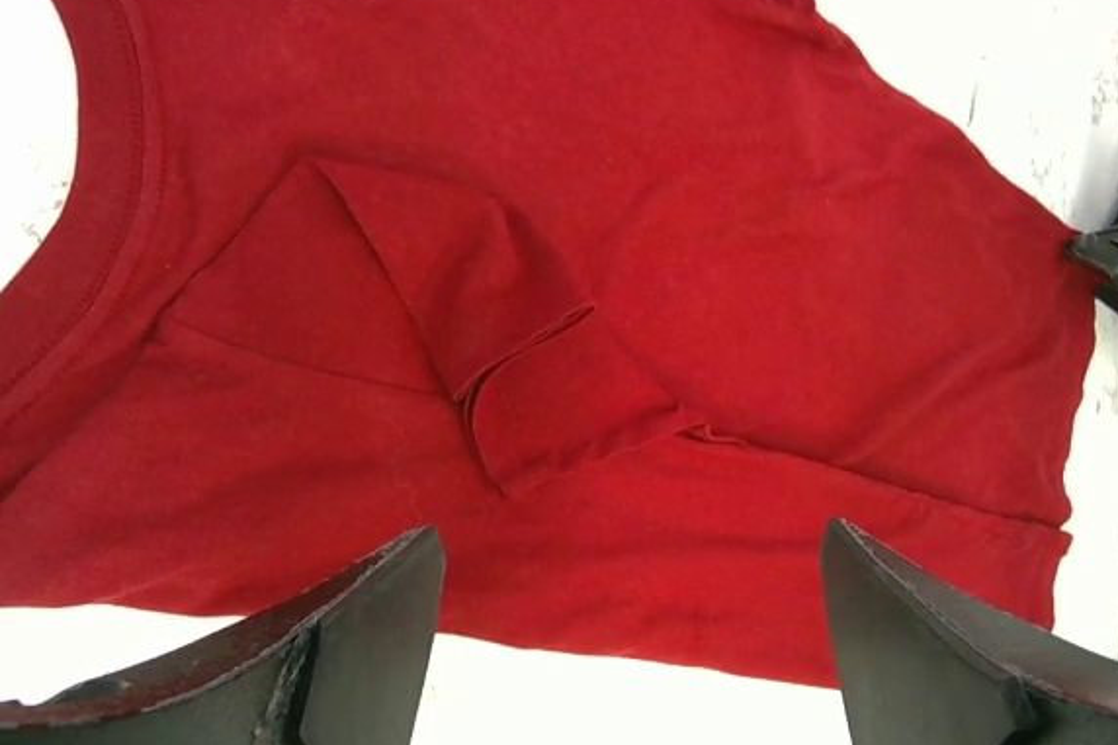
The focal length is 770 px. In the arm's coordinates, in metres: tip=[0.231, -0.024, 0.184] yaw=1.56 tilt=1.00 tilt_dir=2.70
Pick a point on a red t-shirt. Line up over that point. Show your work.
Red t-shirt: at (685, 206)
Going straight down, the gripper lands at: (384, 489)
Offset right in the image ≈ 0.146 m
Offset up in the image ≈ 0.133 m
Image right, in the arm's axes = (cos(yaw), sin(yaw)) = (cos(1.56), sin(1.56)) = (0.011, 1.000)
Image up, in the arm's axes = (-sin(yaw), cos(yaw)) = (-1.000, 0.011)
Move = offset right × image right + offset up × image up = 0.146 × (0.011, 1.000) + 0.133 × (-1.000, 0.011) = (-0.131, 0.147) m
New position = tip + move = (0.231, -0.024) + (-0.131, 0.147) = (0.100, 0.123) m
Length of the move = √((-0.131)² + 0.147²) = 0.197 m
Lined up before the move (within 0.02 m)? 0.197 ≥ 0.02, so no
